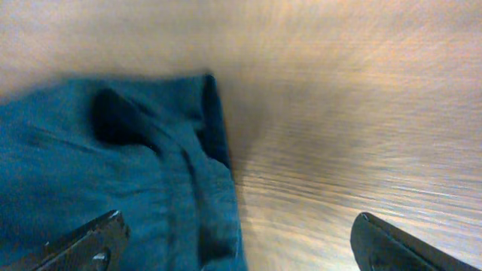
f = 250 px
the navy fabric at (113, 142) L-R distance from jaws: left 94 millimetres
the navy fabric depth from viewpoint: 181 millimetres
